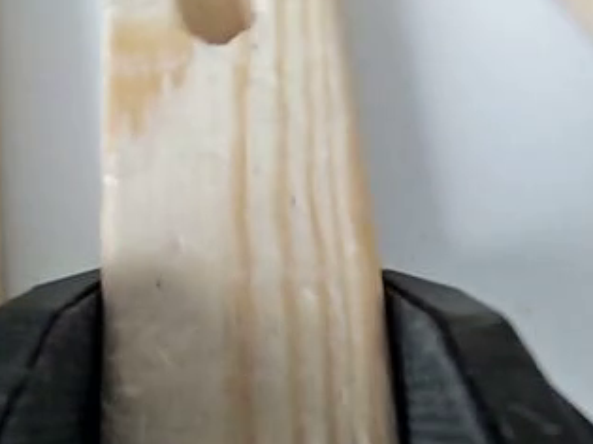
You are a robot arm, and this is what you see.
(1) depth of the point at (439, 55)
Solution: 118 millimeters
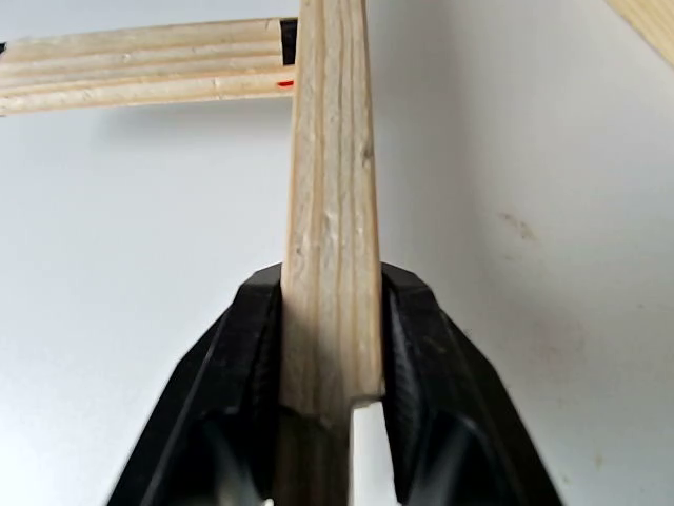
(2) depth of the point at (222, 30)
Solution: 123 millimeters
